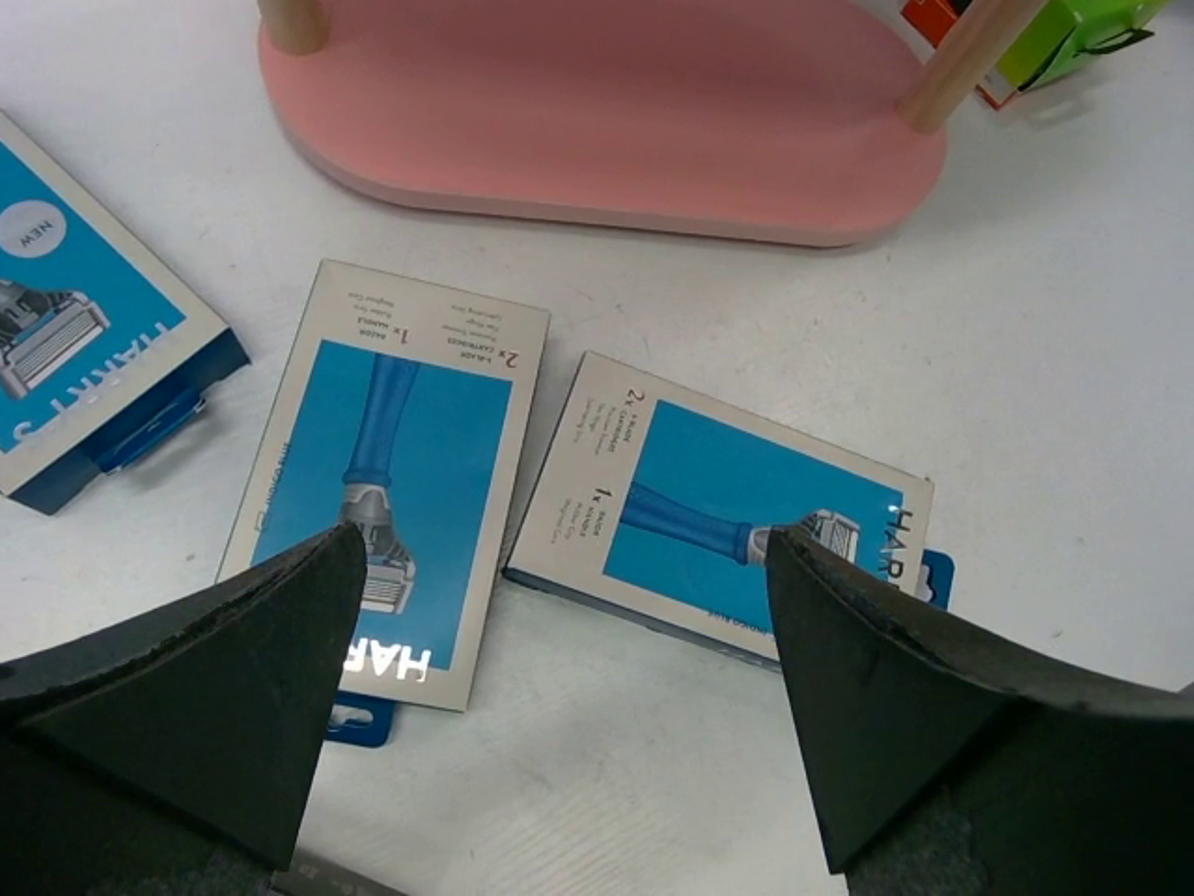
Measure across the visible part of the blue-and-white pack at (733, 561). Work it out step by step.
True size ≈ 11.2 cm
Edges: (704, 643), (783, 427)
Apparent size = √((783 − 704)² + (643 − 427)²) = 230 px
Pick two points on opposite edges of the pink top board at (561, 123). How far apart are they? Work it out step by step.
True size ≈ 35.2 cm
Edges: (284, 123), (903, 123)
Apparent size = 903 − 284 = 619 px
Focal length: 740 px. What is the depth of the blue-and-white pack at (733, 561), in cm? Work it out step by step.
Depth = focal length × true size ÷ apparent size = 740 × 11.2 ÷ 230 = 36.0 cm
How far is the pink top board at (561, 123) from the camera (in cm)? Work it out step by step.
Depth = focal length × true size ÷ apparent size = 740 × 35.2 ÷ 619 = 42.1 cm
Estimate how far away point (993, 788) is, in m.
0.066
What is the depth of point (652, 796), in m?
0.334
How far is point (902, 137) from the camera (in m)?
0.436
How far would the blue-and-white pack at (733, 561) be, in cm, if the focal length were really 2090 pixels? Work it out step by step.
Depth = focal length × true size ÷ apparent size = 2090 × 11.2 ÷ 230 = 101.8 cm
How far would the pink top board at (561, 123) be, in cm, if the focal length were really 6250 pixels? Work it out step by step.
Depth = focal length × true size ÷ apparent size = 6250 × 35.2 ÷ 619 = 355.4 cm
